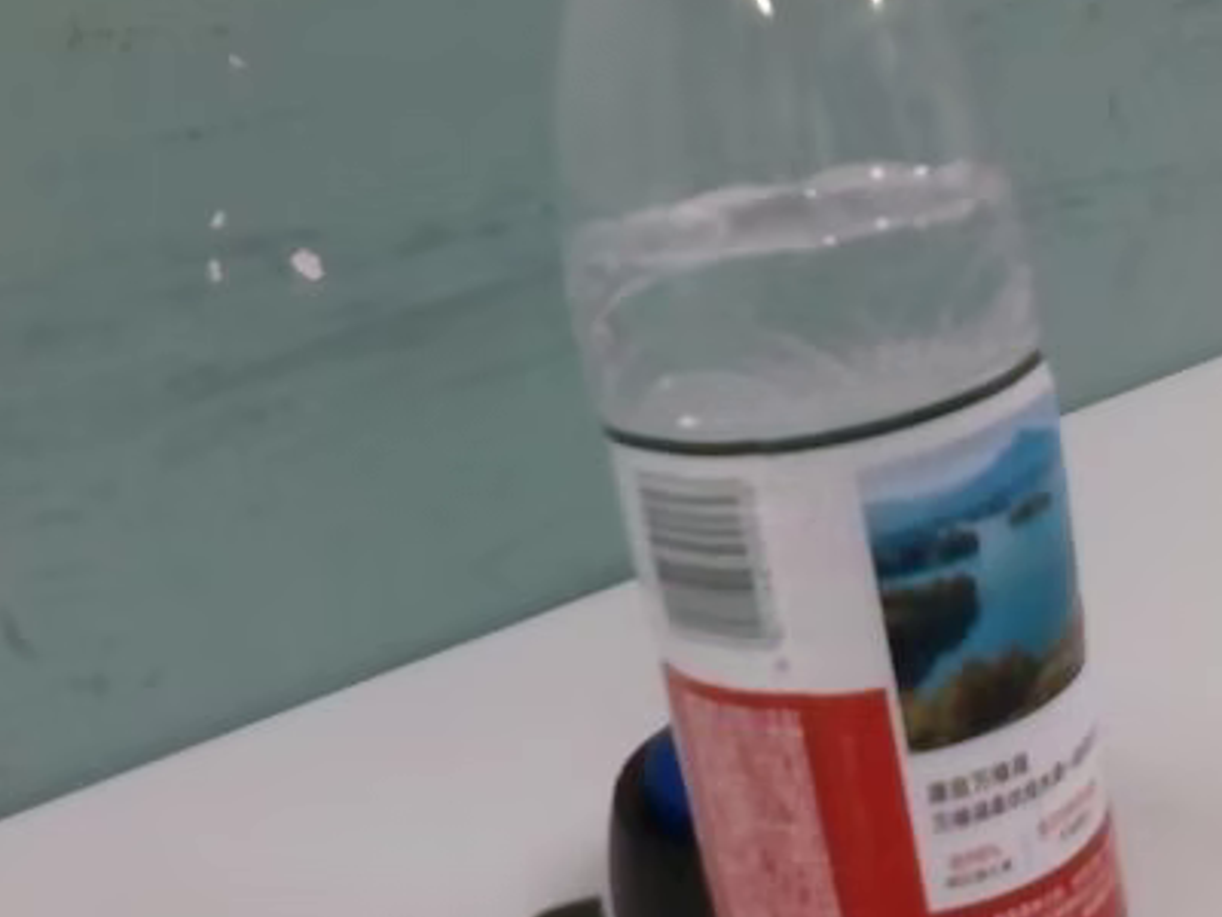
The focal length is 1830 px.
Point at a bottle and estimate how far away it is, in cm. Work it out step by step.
Pixel: (798, 270)
Endpoints: (616, 454), (1039, 357)
Size in pixels = √((1039 − 616)² + (454 − 357)²) = 434 px
Physical size ≈ 5.9 cm
Depth = focal length × physical size / size in pixels = 1830 × 5.9 / 434 = 24.9 cm
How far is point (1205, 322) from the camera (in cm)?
67.9
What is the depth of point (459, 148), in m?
0.54
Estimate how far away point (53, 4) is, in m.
0.48
